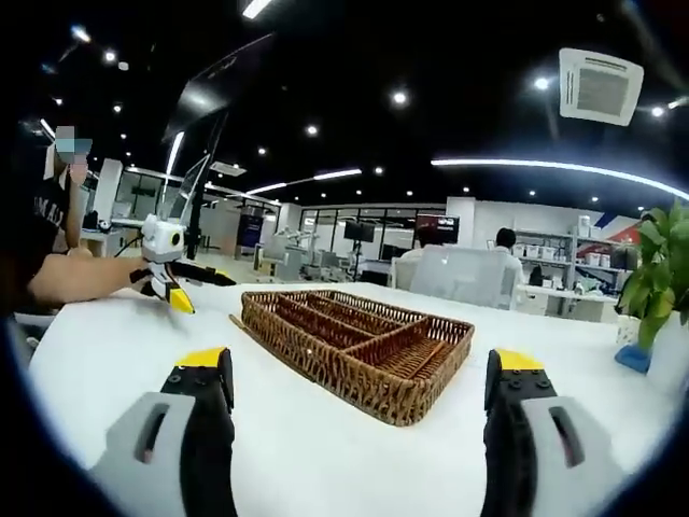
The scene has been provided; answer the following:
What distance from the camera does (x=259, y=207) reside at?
16.918ft

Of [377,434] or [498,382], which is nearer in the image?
[498,382]

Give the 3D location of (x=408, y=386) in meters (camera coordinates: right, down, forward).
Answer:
(0.044, 0.113, 0.163)

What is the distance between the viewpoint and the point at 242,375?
0.209 meters

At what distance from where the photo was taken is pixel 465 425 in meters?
0.157

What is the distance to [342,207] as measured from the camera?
209.20 inches

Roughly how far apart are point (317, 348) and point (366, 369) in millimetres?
67

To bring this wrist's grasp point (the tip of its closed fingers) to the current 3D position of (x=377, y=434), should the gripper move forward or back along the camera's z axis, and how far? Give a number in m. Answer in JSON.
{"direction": "forward", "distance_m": 0.025}

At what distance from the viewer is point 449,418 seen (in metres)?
0.175

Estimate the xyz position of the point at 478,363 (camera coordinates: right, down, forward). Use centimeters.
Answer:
(21.1, 19.4, 31.6)

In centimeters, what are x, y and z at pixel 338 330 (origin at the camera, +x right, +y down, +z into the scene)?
(-2.6, 11.7, 32.4)

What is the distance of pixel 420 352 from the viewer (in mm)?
327

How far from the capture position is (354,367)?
0.640 feet

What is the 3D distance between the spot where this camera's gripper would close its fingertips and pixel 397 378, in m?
0.072

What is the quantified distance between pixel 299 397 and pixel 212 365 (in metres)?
0.156

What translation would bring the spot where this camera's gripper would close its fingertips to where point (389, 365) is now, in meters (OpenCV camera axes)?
(0.034, 0.101, 0.152)

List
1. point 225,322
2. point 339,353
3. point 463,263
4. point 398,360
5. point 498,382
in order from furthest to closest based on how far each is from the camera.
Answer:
point 463,263 > point 225,322 > point 398,360 > point 339,353 > point 498,382

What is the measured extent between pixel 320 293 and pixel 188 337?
1.069 feet

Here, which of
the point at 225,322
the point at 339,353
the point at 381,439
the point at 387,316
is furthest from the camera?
the point at 387,316

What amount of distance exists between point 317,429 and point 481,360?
319 millimetres

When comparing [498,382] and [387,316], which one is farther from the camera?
[387,316]

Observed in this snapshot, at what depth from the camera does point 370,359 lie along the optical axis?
0.871ft

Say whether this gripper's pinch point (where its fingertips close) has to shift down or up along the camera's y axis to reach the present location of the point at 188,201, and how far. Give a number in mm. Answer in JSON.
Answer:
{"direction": "up", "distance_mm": 210}

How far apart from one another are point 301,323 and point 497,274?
885 millimetres

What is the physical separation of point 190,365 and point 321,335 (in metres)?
0.288

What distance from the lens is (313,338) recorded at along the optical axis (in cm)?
23.7

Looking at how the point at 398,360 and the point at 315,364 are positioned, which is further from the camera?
the point at 398,360
